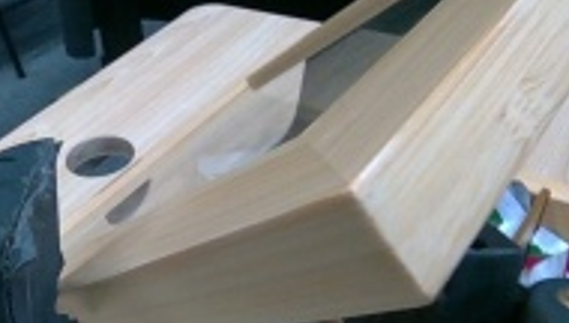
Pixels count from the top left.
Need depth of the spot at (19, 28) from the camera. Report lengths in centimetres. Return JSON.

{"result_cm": 214.6}

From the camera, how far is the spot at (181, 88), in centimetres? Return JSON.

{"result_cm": 52.4}

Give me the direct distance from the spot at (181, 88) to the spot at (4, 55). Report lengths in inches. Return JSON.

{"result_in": 67.6}

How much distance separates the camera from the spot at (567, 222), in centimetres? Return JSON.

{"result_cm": 30.3}

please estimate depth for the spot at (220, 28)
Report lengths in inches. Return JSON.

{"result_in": 23.8}

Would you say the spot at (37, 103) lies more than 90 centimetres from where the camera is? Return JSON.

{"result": true}

